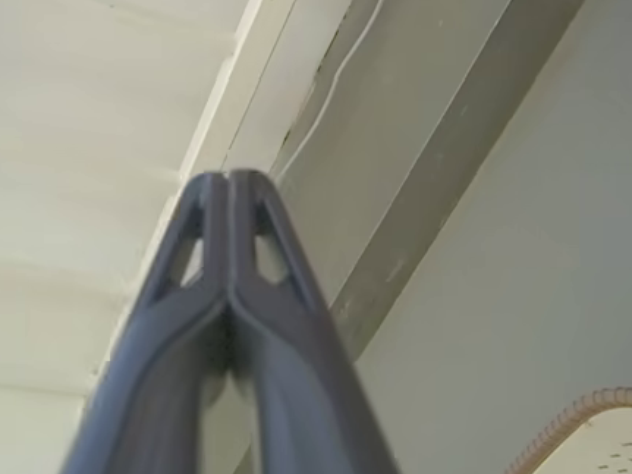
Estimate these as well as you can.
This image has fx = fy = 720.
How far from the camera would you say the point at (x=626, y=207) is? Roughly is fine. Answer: Approx. 607 mm
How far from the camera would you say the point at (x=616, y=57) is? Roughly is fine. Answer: Approx. 627 mm
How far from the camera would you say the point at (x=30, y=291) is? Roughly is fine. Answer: Approx. 1083 mm
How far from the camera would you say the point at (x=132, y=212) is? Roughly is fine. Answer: Approx. 1042 mm
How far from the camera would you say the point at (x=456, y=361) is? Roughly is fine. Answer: Approx. 753 mm
